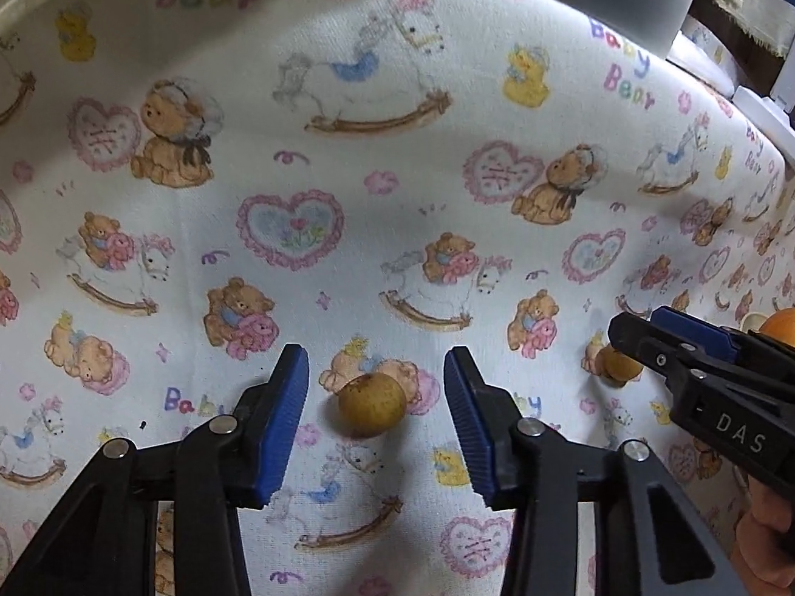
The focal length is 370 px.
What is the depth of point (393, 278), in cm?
14.4
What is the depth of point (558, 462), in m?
0.061
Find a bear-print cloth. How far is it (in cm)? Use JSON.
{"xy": [365, 155], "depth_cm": 10.9}
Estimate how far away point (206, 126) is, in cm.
9.7
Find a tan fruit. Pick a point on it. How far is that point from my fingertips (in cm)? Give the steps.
Where the fingertips would meet: pixel (371, 355), depth ≈ 13.1 cm
Tan fruit: pixel (372, 402), depth ≈ 12.3 cm
Forward = object depth − fingertip depth = 12.3 − 13.1 = -0.8 cm
Right of the fingertips ≈ 0.1 cm
Down from the fingertips ≈ 1.5 cm
Straight-line distance = √(forward² + right² + down²) = √((-0.8)² + 0.1² + 1.5²) = 1.7 cm
